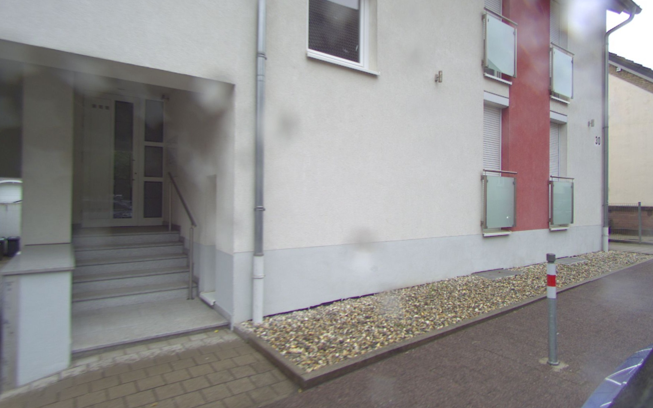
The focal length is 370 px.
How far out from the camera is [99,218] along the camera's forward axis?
6.55m

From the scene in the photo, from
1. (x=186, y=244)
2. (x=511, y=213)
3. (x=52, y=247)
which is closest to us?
(x=52, y=247)

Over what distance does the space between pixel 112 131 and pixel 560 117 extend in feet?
31.2

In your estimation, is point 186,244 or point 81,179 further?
point 81,179

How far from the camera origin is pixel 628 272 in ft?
23.8

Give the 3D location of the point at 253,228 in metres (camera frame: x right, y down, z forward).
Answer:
(-0.84, 0.27, 4.27)

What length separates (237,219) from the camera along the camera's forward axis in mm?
4148

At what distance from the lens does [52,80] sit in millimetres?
4664

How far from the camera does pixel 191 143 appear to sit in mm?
5594

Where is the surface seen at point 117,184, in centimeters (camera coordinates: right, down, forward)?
(-382, -35, 672)

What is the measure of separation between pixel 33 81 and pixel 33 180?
46.7 inches

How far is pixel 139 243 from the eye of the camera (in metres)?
5.63

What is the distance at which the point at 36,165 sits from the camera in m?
4.61

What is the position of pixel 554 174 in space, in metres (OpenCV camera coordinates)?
(4.98, -0.63, 8.24)

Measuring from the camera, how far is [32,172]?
459 centimetres

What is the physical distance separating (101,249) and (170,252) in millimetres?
933

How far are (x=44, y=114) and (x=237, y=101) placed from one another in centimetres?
264

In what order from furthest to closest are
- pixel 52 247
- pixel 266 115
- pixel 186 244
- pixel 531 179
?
pixel 531 179 → pixel 186 244 → pixel 52 247 → pixel 266 115

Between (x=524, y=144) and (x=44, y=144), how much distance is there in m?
8.21

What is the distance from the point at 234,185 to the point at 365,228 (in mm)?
1998

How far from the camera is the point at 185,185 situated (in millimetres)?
5857

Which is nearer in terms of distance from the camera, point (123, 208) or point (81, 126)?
point (81, 126)

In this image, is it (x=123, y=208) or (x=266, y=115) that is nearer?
(x=266, y=115)
